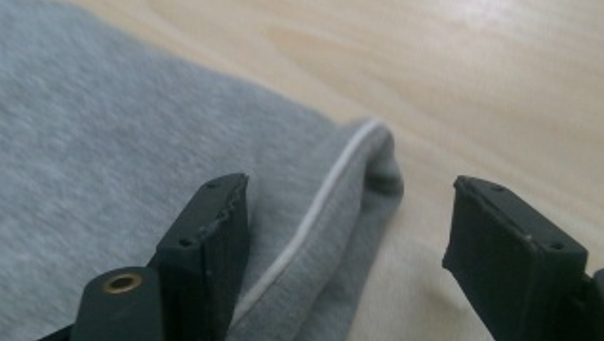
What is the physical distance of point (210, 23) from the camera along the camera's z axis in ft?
0.587

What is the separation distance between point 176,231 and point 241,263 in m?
0.022

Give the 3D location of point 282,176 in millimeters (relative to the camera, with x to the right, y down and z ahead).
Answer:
(-5, 2, 118)

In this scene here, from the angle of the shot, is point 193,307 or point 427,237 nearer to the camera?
point 193,307

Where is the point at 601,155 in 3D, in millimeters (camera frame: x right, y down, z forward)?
(100, -5, 135)

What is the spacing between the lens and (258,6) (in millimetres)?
182

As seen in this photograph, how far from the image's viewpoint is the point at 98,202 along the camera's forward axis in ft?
0.378

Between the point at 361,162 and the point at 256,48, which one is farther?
the point at 256,48

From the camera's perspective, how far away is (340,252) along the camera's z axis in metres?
0.099

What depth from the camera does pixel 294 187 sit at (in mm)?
112

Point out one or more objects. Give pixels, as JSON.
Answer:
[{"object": "white cord", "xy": [313, 210]}]

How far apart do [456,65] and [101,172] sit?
13.0 centimetres

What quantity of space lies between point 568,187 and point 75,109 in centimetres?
16.2

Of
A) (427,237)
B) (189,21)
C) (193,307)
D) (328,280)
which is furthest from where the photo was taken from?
(189,21)

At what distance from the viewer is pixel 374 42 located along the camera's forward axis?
16.7 centimetres

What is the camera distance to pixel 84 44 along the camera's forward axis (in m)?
0.156

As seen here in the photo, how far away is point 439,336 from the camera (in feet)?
0.370

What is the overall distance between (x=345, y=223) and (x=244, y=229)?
0.024 m
